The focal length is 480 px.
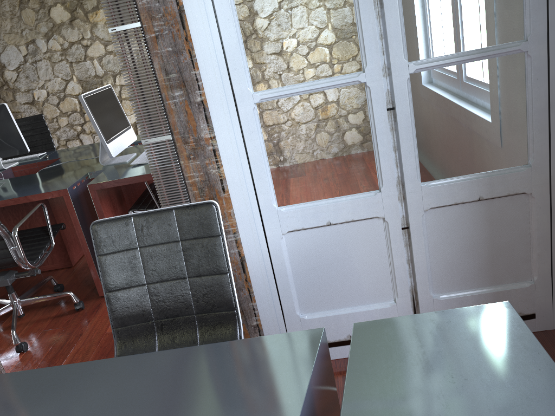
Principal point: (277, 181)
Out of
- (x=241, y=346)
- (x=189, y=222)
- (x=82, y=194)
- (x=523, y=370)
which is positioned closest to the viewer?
(x=523, y=370)

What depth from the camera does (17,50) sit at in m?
4.60

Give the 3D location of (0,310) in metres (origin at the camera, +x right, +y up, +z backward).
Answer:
(-1.60, -0.75, -2.77)

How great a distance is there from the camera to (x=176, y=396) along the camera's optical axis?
1088 millimetres

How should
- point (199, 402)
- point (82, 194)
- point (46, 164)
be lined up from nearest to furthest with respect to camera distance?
point (199, 402), point (82, 194), point (46, 164)

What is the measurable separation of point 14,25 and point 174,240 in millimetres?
4040

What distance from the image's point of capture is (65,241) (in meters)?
3.49

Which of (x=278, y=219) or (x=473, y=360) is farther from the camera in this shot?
(x=278, y=219)

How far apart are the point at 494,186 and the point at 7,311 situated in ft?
8.83

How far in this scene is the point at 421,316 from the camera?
1185mm

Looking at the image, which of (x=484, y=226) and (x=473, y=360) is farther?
(x=484, y=226)

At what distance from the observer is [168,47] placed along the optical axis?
1654 mm

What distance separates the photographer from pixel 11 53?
4610 millimetres

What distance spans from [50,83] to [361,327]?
14.6 feet

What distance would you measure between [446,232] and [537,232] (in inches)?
13.4

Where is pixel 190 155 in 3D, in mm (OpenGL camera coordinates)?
(-322, 96, -1778)

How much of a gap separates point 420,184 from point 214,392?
1.09m

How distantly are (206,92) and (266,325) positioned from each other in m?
1.00

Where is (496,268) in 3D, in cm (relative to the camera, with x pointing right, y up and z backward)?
(88, -35, -192)

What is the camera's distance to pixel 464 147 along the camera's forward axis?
1.76 m

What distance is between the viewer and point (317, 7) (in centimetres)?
161

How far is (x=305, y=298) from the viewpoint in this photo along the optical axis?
1.99 meters

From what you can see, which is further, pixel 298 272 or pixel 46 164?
pixel 46 164
